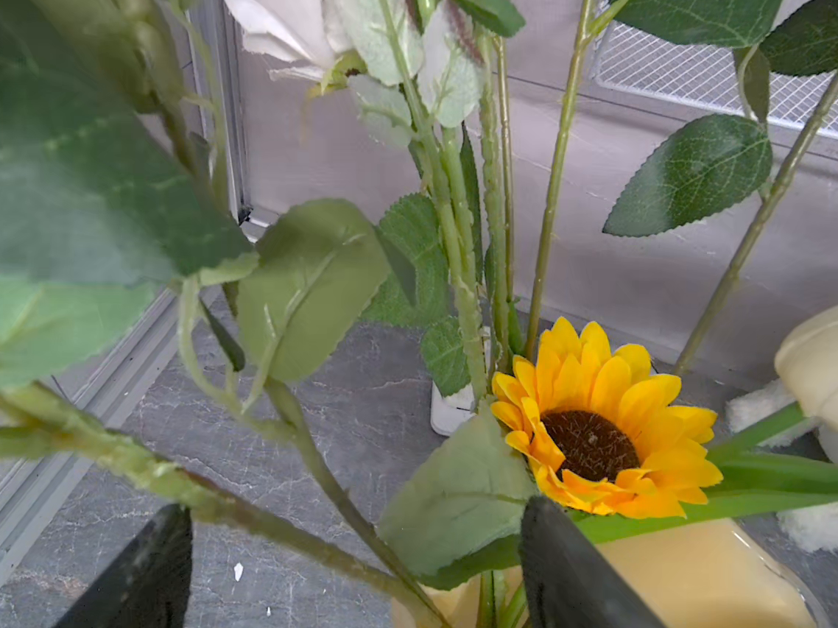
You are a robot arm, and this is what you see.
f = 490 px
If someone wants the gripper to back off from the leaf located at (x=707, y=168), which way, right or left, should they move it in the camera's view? Left.
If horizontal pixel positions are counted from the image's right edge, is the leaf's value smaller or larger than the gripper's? Smaller.
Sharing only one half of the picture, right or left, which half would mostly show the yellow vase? Right.
